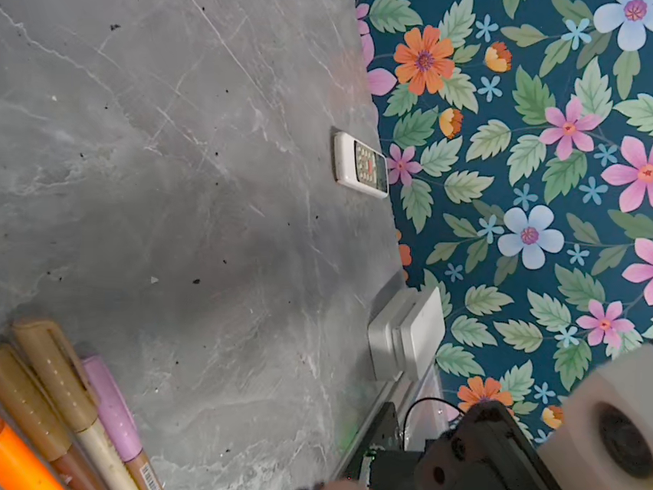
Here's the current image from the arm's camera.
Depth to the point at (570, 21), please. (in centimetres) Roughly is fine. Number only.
63
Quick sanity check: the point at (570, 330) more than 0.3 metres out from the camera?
Yes.
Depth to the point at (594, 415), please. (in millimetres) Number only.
137
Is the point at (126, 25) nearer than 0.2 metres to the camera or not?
No.
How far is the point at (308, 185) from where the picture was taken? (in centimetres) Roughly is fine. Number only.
51
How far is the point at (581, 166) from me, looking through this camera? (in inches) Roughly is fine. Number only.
26
